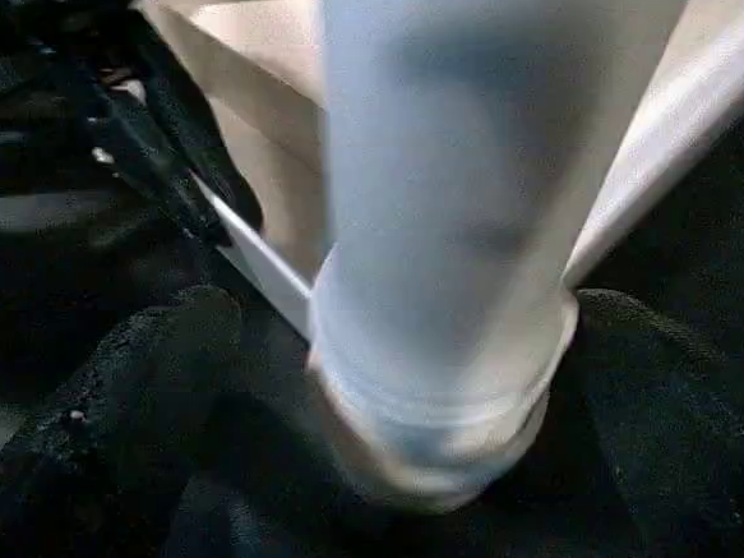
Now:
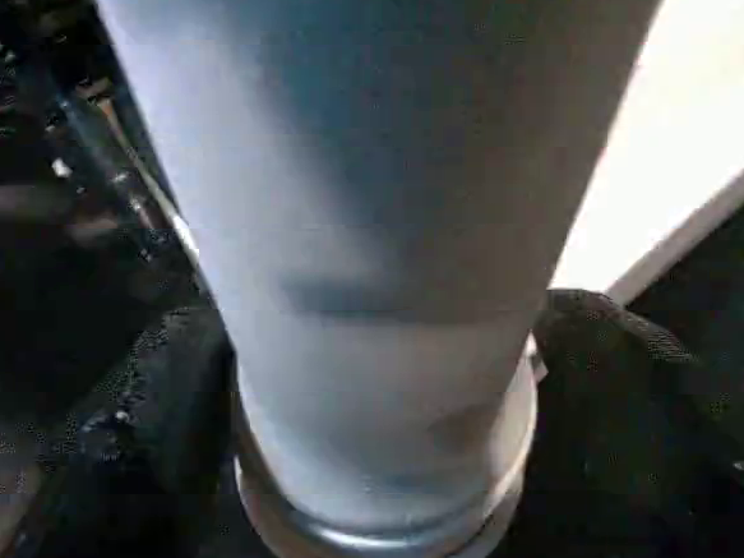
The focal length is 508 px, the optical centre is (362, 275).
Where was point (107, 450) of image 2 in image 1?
on the gripper
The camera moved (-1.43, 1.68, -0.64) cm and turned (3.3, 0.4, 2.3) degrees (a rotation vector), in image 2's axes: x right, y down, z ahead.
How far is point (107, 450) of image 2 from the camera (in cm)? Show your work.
In image 1: it moves with the camera, so can't triangulate
Estimated depth ≈ 6.0 cm
